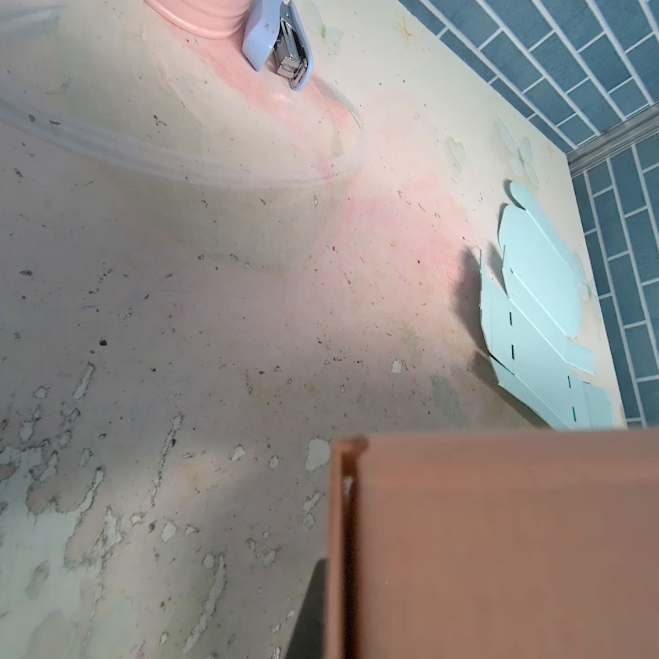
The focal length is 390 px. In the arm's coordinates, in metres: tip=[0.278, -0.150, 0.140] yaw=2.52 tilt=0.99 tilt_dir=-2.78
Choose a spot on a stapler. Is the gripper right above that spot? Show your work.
Stapler: at (275, 31)
Going straight down, the gripper lands at: (163, 532)
Offset right in the image ≈ 0.026 m
Offset up in the image ≈ 0.299 m
Image right, in the arm's axes = (cos(yaw), sin(yaw)) = (cos(2.52), sin(2.52)) = (-0.813, 0.582)
Image up, in the arm's axes = (-sin(yaw), cos(yaw)) = (-0.582, -0.813)
Move = offset right · image right + offset up · image up = 0.026 · (-0.813, 0.582) + 0.299 · (-0.582, -0.813) = (-0.195, -0.228) m
New position = tip + move = (0.278, -0.150) + (-0.195, -0.228) = (0.083, -0.378) m
Distance to move = √((-0.195)² + (-0.228)²) = 0.300 m
Lined up (within 0.02 m)? 0.300 ≥ 0.02, so no
